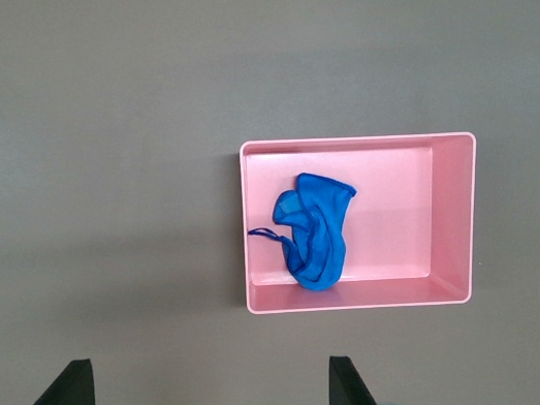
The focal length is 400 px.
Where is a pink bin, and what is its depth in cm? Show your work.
Position in the image: (411, 212)
Edges: (244, 227), (472, 218)
Span in pixels = √((472 - 244)² + (227 - 218)²) = 228 px
True span ≈ 33.7 cm
Distance from the camera = focal length · true span / span in pixels = 400 · 33.7 / 228 = 59.1 cm
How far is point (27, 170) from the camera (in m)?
0.636
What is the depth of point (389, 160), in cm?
64.1
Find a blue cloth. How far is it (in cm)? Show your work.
Position in the image: (312, 208)
Edges: (286, 263), (353, 188)
Span in pixels = √((353 - 286)² + (263 - 188)²) = 101 px
True span ≈ 15.9 cm
Distance from the camera = focal length · true span / span in pixels = 400 · 15.9 / 101 = 63.0 cm
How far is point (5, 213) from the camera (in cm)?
64.4
